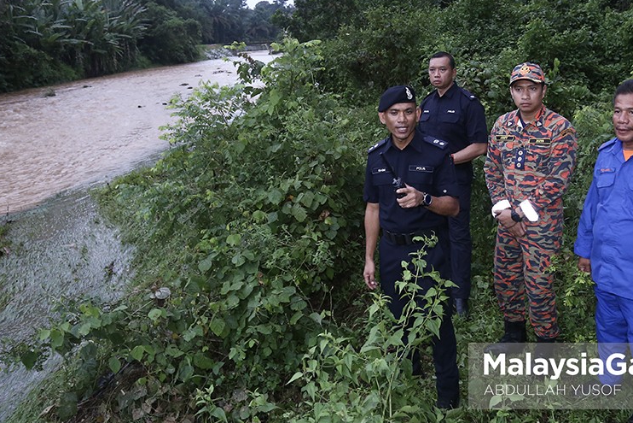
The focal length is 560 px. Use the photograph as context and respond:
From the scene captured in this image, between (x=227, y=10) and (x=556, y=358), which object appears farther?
(x=227, y=10)

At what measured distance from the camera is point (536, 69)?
10.2 feet

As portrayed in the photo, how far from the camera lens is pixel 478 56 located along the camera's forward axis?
7709 millimetres

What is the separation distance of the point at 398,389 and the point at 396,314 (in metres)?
0.71

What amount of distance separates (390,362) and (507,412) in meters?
0.47

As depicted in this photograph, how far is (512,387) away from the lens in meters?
2.92

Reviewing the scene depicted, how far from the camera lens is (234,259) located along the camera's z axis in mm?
3326

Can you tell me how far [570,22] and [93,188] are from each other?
23.4ft

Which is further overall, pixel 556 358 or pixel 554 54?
pixel 554 54

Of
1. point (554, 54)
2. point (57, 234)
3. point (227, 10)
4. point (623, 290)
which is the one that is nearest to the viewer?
point (623, 290)

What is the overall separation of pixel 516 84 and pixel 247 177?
6.34ft

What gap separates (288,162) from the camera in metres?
4.05

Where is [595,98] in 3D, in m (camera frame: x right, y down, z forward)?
(3.11, -1.25, 6.15)

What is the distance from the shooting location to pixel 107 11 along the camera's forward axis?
1022 inches

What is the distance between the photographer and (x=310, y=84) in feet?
16.1

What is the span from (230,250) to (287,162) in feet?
2.96

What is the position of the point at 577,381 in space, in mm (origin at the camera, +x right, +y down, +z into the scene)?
(1368, 887, 2904)

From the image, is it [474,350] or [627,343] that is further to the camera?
[474,350]

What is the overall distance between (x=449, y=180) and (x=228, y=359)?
1.72m

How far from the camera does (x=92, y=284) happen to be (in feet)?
16.5

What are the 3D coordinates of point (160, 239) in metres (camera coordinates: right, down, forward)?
(-1.32, 0.24, 4.77)

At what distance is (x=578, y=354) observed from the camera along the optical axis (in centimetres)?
299

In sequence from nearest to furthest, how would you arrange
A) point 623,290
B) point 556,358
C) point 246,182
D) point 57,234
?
point 623,290
point 556,358
point 246,182
point 57,234
